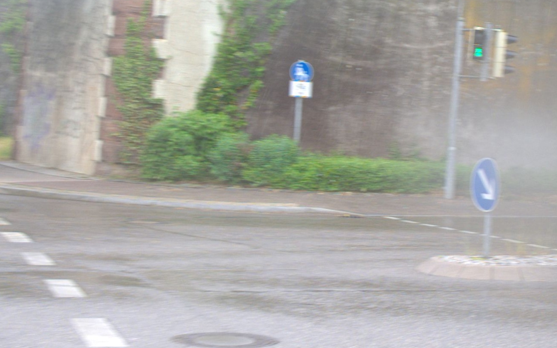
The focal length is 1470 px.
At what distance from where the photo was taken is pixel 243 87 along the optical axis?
103 ft

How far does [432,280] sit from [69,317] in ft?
15.6

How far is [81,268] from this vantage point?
53.5ft

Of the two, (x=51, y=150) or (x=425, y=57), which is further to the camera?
(x=51, y=150)

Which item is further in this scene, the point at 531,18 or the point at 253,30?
the point at 253,30

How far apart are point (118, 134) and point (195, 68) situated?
2.17m

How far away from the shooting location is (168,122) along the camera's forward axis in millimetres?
31353

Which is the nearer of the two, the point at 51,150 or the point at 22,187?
the point at 22,187

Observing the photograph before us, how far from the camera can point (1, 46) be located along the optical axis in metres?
48.1

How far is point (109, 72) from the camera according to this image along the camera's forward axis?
1275 inches

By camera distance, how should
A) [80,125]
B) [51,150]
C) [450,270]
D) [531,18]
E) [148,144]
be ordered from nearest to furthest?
[450,270]
[531,18]
[148,144]
[80,125]
[51,150]

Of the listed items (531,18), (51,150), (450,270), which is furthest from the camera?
(51,150)

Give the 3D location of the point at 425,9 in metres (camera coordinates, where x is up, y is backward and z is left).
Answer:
(3.33, -29.95, -3.00)

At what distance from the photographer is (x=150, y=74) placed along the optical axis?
3116cm

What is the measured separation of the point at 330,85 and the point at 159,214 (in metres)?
7.33

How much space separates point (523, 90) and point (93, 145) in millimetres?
9905

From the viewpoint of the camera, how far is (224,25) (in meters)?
31.8

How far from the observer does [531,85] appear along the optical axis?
95.2ft

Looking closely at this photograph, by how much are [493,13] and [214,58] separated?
6.19 meters

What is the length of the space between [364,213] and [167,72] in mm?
7338

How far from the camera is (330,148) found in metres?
30.4

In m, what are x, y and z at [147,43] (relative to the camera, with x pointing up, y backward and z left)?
(2.73, -31.12, 2.76)

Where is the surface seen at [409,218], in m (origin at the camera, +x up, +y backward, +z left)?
(-0.76, -25.37, -2.26)
